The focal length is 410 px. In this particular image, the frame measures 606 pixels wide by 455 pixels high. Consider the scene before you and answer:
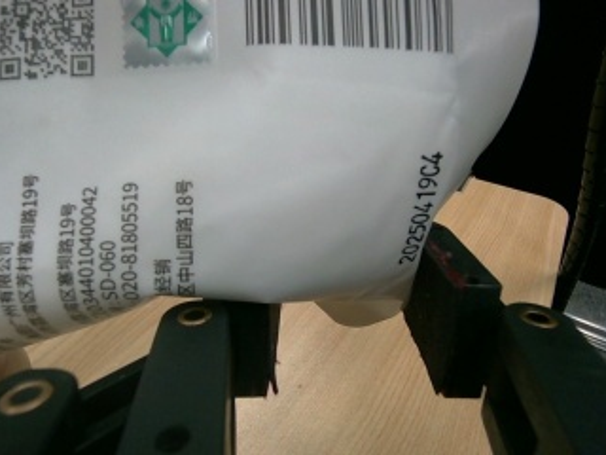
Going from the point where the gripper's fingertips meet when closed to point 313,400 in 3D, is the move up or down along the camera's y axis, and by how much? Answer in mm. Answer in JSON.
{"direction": "down", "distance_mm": 73}

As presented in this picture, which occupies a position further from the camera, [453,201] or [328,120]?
[453,201]

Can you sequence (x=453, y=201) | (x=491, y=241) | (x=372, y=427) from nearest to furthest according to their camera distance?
(x=372, y=427) < (x=491, y=241) < (x=453, y=201)

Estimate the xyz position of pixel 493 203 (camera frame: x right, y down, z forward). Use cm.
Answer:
(15.6, -1.9, 33.7)

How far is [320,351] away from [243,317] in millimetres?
151

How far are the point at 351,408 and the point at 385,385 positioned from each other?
0.84 inches

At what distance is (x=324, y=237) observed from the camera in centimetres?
6.4

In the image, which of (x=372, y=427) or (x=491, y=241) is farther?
(x=491, y=241)

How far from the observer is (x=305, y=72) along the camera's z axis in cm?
6.2

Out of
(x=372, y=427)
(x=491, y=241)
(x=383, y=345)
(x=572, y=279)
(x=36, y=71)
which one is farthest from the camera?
(x=491, y=241)

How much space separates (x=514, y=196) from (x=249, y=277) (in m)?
0.341

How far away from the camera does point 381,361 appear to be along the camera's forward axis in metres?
0.209

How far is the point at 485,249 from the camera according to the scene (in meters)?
0.289

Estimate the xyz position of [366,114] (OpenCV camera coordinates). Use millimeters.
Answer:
(10, -17, 63)

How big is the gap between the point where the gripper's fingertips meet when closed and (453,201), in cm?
25.9

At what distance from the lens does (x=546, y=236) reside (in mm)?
299

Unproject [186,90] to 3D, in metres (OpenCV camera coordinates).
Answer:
(-0.017, -0.020, 0.061)

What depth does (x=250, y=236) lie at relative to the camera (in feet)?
0.202

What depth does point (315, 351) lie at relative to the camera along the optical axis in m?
0.213

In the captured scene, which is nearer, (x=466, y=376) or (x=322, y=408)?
(x=466, y=376)

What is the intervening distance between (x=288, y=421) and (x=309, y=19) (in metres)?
0.167

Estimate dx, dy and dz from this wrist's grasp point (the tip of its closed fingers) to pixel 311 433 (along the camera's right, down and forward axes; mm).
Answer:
(-6, 81, 64)

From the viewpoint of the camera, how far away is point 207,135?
6.0cm

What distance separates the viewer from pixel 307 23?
0.204 feet

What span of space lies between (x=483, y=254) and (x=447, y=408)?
0.129m

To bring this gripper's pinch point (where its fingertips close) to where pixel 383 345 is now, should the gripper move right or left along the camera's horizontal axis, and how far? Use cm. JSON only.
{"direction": "right", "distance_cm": 3.3}
